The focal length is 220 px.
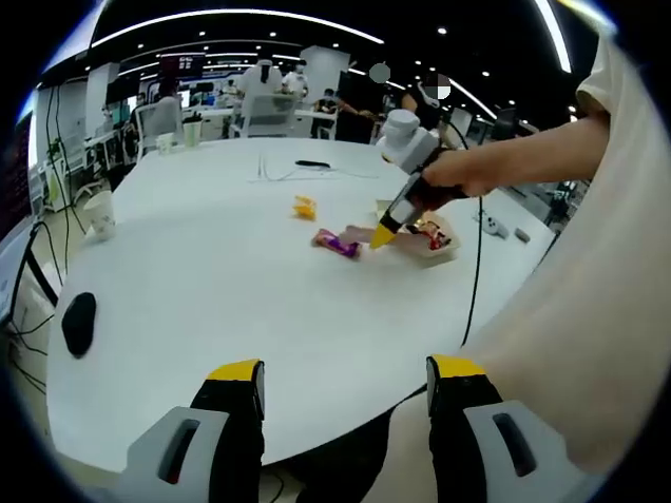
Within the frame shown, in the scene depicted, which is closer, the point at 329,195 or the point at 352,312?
the point at 352,312

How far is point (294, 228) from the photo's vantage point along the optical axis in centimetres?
41.5

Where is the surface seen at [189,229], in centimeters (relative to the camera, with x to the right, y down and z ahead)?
(-27.3, -4.3, 35.4)

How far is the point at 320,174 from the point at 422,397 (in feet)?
2.082

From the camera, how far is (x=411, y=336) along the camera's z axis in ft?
0.896

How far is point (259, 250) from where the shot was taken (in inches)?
13.73

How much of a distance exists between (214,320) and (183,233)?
205 millimetres

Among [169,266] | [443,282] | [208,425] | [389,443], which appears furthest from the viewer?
[443,282]

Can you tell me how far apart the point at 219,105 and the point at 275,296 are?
16.365 ft

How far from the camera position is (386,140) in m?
0.261

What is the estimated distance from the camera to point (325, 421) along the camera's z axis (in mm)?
173

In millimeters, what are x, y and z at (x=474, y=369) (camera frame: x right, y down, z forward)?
(65, 55, 80)

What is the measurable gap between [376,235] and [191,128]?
2.835ft

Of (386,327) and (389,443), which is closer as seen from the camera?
(389,443)

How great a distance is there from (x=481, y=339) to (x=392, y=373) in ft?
0.552

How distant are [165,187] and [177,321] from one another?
0.449 metres

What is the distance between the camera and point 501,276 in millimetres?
436

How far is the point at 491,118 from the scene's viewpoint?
395.5 centimetres

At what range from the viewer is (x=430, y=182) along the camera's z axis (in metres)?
0.258

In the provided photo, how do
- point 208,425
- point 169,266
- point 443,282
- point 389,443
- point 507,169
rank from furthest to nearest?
1. point 443,282
2. point 169,266
3. point 507,169
4. point 389,443
5. point 208,425

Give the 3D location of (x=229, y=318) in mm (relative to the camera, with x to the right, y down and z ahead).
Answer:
(-129, 81, 242)

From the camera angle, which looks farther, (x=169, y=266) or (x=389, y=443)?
(x=169, y=266)

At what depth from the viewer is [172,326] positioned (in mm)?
209
